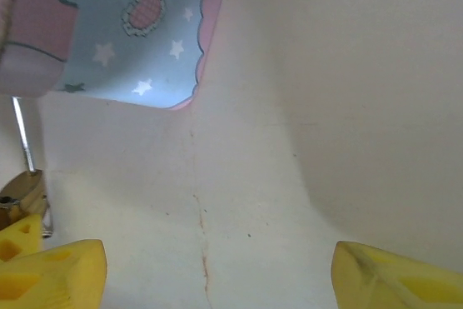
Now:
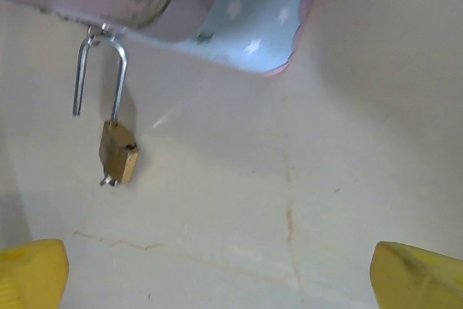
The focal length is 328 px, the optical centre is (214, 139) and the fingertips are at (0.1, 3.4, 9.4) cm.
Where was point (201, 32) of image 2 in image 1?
[64, 84]
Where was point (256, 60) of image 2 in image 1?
[152, 98]
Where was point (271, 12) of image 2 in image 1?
[159, 49]
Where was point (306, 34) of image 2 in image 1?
[212, 63]
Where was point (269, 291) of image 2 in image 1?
out of view
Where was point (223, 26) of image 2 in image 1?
[94, 73]
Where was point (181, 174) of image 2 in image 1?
[96, 217]
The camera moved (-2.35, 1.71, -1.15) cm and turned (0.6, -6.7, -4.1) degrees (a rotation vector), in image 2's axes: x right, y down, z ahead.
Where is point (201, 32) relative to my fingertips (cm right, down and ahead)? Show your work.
Match in image 1: (64, 84)
Lens distortion: small
Without the rotation = (64, 84) rotated by (-0.6, 6.7, 4.1) degrees = (112, 81)
Shift in x = 112 - 201 = -89 px
Pixels from centre = 112 - 214 = -102 px
Depth = (focal length * move right - pixels from centre * move ahead) / shift = (328 * (-2.35) - (-102) * (-1.15)) / (-89) = (-770.8 - 117.3) / (-89) = -888.1 / (-89) = 10.0 cm
Right of the camera = (x - centre x) * depth / focal length = (201 - 214) * 10.0 / 328 = -0.4 cm
Down from the camera = (y - centre y) * depth / focal length = (32 - 139) * 10.0 / 328 = -3.3 cm
Offset = (right, down, depth) - fingertips = (-0.4, -3.3, 10.0) - (0.1, 3.4, 9.4) = (-0.5, -6.7, 0.6) cm
Is that point where the fingertips would close? no
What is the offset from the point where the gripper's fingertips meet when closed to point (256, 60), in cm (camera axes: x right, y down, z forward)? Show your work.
Match in image 1: (152, 98)
Lens distortion: small
Without the rotation = (152, 98) rotated by (-0.6, 6.7, 4.1) degrees = (194, 99)
Shift in x = 194 - 256 = -62 px
Pixels from centre = 194 - 214 = -20 px
Depth = (focal length * move right - pixels from centre * move ahead) / shift = (328 * (-2.35) - (-20) * (-1.15)) / (-62) = (-770.8 - 23) / (-62) = -793.8 / (-62) = 12.8 cm
Right of the camera = (x - centre x) * depth / focal length = (256 - 214) * 12.8 / 328 = 1.6 cm
Down from the camera = (y - centre y) * depth / focal length = (60 - 139) * 12.8 / 328 = -3.1 cm
Offset = (right, down, depth) - fingertips = (1.6, -3.1, 12.8) - (0.1, 3.4, 9.4) = (1.5, -6.5, 3.4) cm
Is that point where the fingertips would close? no
